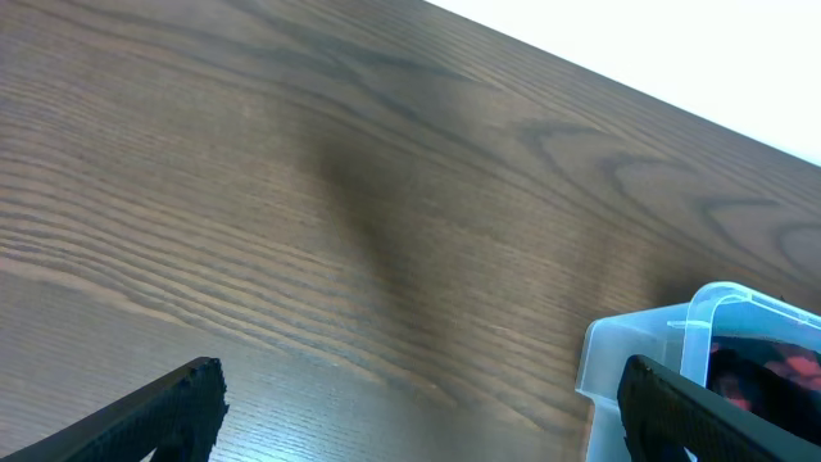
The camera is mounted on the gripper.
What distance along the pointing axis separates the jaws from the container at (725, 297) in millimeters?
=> About 131 mm.
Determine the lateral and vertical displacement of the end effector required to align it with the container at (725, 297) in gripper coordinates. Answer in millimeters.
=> Right 184 mm and down 69 mm.
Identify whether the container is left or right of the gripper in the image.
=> Right.
